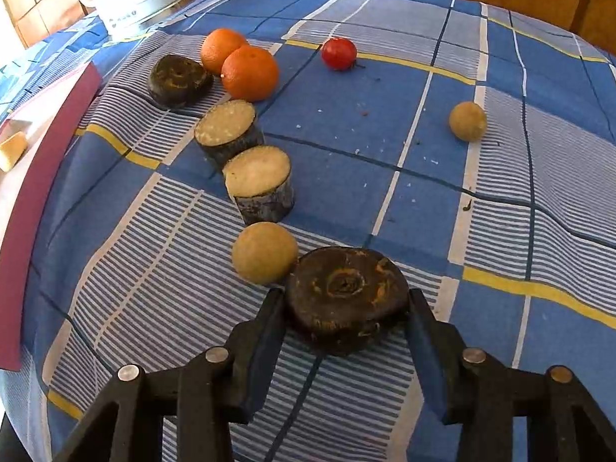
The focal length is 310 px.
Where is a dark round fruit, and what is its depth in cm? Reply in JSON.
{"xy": [344, 297], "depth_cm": 10.4}
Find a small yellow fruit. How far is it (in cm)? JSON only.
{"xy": [469, 118], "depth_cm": 16.4}
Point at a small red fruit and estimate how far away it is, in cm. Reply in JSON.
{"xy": [338, 52], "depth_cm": 20.1}
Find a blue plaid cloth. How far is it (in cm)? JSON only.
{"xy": [582, 238], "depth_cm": 13.6}
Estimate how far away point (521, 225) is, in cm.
14.2
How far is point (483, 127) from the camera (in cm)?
16.4
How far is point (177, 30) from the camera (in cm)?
26.6
